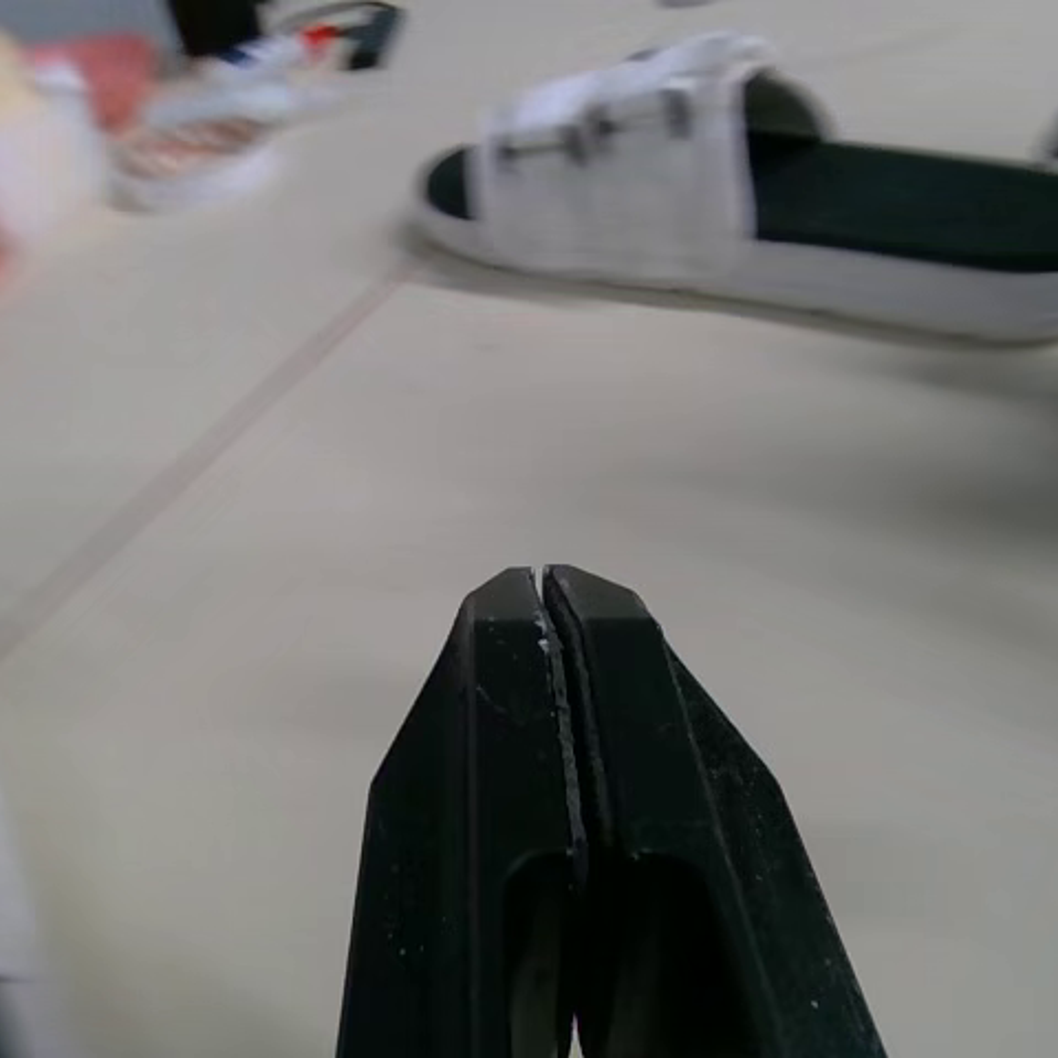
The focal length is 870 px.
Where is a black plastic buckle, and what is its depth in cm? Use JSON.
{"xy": [583, 858], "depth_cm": 6.0}
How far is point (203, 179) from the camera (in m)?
0.466
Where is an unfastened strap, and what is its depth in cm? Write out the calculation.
Location: (613, 170)
Edge pixels: (606, 277), (624, 62)
Apparent size = sqrt((624 - 606)**2 + (277 - 62)**2) = 216 px
Physical size ~ 7.3 cm
Distance from the camera = focal length * physical size / apparent size = 870 * 7.3 / 216 = 29.4 cm
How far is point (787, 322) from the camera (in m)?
0.294
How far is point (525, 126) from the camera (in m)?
0.314
